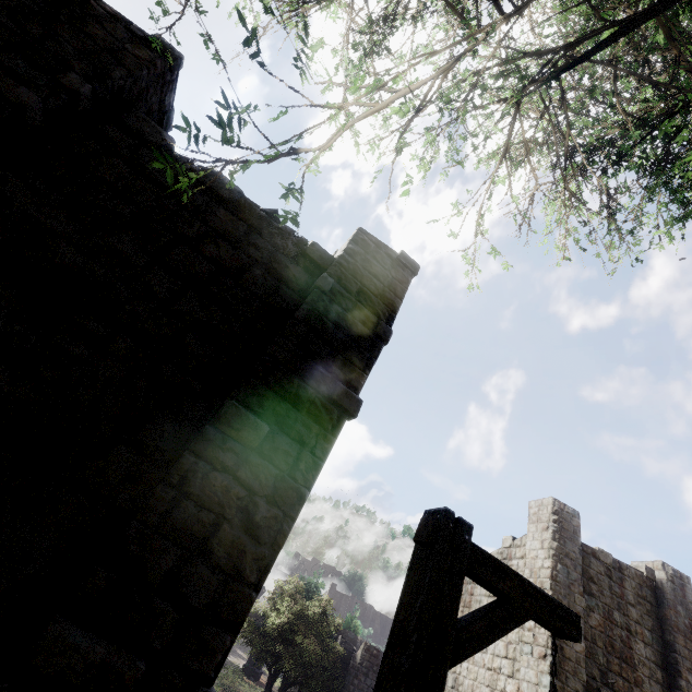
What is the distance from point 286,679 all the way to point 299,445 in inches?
1035

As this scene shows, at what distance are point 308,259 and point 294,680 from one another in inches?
1069

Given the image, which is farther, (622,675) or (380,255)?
(622,675)

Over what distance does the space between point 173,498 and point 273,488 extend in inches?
36.5

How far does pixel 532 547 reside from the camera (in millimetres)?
13707

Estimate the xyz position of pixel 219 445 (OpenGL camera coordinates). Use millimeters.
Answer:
(-1256, -984, -3457)

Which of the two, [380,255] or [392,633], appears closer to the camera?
[392,633]

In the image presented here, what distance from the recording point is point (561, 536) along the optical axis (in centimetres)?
1326

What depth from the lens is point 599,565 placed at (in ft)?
44.3

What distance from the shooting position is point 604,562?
13.6 m

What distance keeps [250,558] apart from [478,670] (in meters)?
15.9

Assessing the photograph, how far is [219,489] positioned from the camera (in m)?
3.31

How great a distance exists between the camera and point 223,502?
129 inches

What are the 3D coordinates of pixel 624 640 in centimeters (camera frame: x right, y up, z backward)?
(974, -1029, -1227)

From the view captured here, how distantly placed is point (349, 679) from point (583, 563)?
16.5m

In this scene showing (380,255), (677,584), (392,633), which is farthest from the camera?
(677,584)

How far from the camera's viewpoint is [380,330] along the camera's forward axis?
17.1 feet

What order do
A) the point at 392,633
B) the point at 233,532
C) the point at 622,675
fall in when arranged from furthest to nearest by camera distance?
the point at 622,675, the point at 233,532, the point at 392,633

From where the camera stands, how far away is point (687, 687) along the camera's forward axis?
1167 centimetres

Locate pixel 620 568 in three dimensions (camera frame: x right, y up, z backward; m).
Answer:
(10.72, -8.68, -13.72)

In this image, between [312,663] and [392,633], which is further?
[312,663]

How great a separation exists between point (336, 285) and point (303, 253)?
0.88 metres

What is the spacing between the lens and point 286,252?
17.7ft
